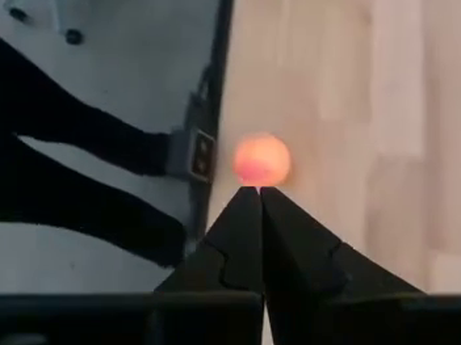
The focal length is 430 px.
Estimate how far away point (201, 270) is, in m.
0.064
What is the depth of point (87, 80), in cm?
165.8
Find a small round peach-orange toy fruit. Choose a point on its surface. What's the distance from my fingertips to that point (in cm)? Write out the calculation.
Where the fingertips would meet: pixel (265, 205), depth ~ 10.9 cm
Small round peach-orange toy fruit: pixel (263, 156), depth ~ 37.7 cm
Forward = object depth - fingertip depth = 37.7 - 10.9 = 26.8 cm
Right of the fingertips ~ 2.4 cm
Down from the fingertips ~ 0.3 cm
Total distance = sqrt(forward**2 + right**2 + down**2) = sqrt(26.8**2 + 2.4**2 + 0.3**2) = 26.9 cm
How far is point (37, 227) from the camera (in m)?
1.496
